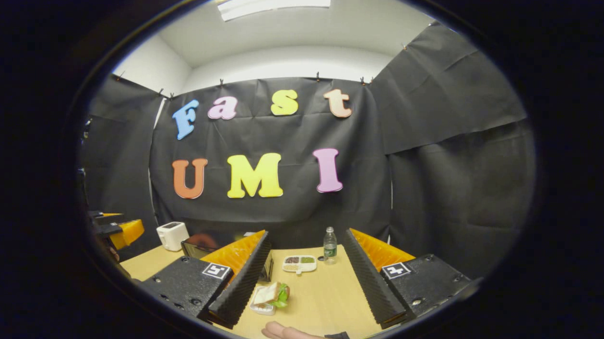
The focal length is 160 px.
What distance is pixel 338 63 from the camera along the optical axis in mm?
1237

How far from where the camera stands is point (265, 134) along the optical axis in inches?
39.02

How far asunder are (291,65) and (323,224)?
163.5 cm

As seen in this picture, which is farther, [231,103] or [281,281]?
[231,103]

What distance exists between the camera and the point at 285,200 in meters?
0.92

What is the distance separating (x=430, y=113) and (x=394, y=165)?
475mm

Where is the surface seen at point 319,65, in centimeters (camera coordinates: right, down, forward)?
(16.6, -119.0, 121.9)

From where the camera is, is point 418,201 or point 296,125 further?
point 296,125

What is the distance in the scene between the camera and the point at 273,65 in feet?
3.93

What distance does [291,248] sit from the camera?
873mm

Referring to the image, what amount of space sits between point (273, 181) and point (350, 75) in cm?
132.2

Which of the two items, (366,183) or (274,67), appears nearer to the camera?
(366,183)

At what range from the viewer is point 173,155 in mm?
808

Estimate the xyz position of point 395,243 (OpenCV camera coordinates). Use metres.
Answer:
(0.646, 0.581, 0.809)

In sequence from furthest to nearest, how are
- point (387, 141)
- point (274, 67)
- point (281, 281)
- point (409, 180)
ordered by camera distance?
point (274, 67), point (387, 141), point (409, 180), point (281, 281)

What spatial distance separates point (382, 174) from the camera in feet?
3.19

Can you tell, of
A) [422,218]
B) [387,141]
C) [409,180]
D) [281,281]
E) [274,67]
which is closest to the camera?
[281,281]

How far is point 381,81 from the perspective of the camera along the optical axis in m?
0.91

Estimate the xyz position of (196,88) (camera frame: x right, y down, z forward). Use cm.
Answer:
(-96.3, -84.4, 97.0)

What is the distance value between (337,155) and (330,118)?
1.015 feet

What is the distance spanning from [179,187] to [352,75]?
1.80 meters

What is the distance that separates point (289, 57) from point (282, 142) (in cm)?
123.9

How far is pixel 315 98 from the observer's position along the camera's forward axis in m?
1.06
